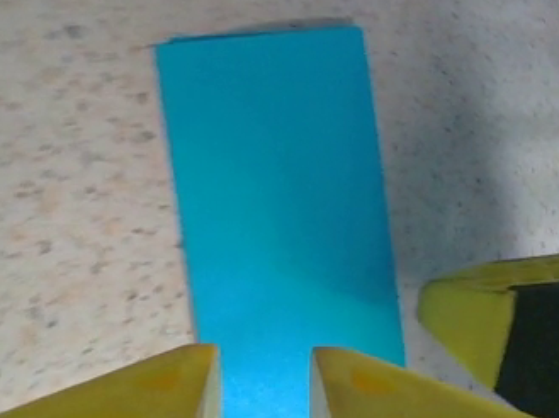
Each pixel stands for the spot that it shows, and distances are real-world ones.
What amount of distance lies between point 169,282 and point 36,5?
9.3 cm

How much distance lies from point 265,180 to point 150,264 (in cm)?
5.4

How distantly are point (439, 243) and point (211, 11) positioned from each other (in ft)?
0.535

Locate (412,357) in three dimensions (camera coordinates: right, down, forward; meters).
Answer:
(0.059, 0.066, 0.306)

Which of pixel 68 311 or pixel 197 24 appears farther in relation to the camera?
pixel 197 24

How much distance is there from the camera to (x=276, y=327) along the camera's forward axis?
245mm

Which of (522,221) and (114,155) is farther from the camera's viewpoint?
(522,221)

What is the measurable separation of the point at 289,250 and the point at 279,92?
5.8cm

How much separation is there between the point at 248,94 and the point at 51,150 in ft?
0.248

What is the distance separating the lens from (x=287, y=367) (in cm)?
25.0

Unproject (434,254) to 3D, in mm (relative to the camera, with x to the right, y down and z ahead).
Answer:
(72, 20, 315)

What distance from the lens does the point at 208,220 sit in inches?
8.69

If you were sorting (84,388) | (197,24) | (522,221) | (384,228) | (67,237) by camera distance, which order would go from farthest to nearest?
(522,221), (384,228), (197,24), (67,237), (84,388)

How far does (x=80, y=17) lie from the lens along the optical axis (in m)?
0.184

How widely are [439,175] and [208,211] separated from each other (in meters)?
0.138

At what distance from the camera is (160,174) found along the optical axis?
0.207m

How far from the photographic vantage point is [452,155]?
1.056 feet

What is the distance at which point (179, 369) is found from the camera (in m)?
0.083

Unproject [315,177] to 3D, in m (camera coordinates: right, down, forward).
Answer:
(0.013, -0.012, 0.255)

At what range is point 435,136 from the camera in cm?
31.2

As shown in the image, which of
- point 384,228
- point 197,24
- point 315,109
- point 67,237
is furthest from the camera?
point 384,228

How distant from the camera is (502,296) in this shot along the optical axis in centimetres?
22.6

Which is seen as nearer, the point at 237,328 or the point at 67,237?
the point at 67,237
